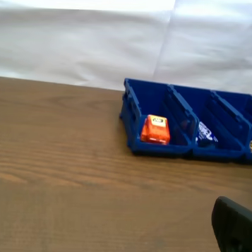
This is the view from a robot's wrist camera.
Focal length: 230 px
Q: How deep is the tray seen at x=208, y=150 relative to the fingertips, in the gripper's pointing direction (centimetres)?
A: About 26.9 centimetres, forward only.
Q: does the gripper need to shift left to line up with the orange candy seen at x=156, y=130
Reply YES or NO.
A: NO
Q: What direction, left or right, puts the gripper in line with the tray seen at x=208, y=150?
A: It's right for the tray seen at x=208, y=150.
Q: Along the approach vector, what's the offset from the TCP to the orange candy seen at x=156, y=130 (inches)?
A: The orange candy seen at x=156, y=130 is 11.0 inches ahead.
